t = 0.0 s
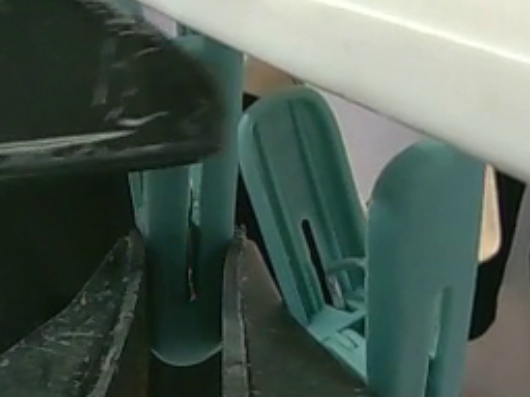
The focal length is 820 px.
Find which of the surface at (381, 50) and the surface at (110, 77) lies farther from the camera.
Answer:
the surface at (110, 77)
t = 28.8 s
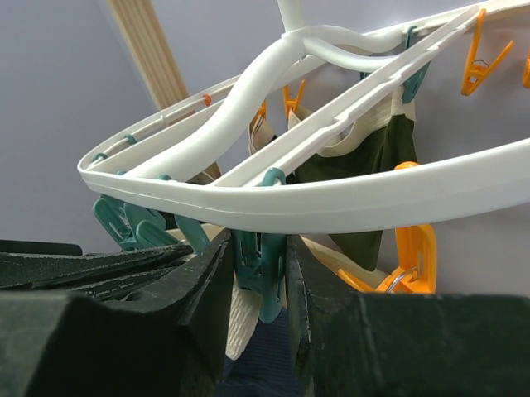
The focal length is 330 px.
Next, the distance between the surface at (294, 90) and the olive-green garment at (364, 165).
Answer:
5.8 inches
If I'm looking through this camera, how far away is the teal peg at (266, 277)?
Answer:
5.4 inches
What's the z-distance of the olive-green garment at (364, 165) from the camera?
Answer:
17.4 inches
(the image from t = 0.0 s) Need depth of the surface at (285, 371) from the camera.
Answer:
3.4 inches
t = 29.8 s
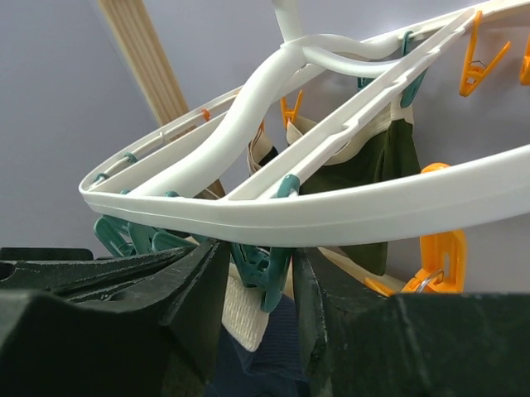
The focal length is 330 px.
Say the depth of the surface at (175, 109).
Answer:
18.1 inches
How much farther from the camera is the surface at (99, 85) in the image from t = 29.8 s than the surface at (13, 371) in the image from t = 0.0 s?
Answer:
23.7 inches
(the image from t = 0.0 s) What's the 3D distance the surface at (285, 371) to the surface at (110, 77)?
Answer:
1.9 inches
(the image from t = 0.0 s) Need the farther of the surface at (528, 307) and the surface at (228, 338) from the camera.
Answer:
the surface at (528, 307)
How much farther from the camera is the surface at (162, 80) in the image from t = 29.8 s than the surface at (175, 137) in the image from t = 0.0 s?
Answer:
13.0 inches
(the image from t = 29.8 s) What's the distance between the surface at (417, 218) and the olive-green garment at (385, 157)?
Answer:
12.8 inches
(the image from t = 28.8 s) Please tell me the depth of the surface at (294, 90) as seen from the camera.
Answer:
18.5 inches
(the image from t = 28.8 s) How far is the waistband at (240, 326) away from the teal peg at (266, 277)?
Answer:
1.4 inches
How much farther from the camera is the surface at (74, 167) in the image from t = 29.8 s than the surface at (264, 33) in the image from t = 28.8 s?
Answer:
9.1 inches
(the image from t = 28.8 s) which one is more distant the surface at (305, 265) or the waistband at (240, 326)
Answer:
the waistband at (240, 326)
